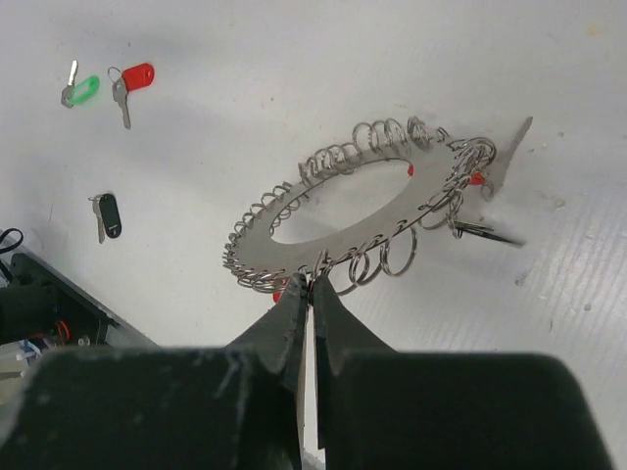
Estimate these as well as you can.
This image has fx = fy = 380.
<question>Find the depth of the black key at (108, 213). [inches]</question>
<answer>15.8</answer>
<question>The point at (109, 237) and the point at (273, 285): which of them is farther from the lens?</question>
<answer>point at (109, 237)</answer>
<question>Does the point at (429, 88) appear deeper in the image than the point at (120, 224)? Write 1 for yes and 0 for no.</question>
<answer>0</answer>
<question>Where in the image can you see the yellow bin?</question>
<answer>no yellow bin in view</answer>
<question>Find a green key. Give the pixel, then the depth in inches.</question>
<answer>(81, 91), 16.7 inches</answer>
<question>Give a pixel on the red key, and its distance along the optical axis in inches.</question>
<answer>(135, 78), 15.0 inches</answer>
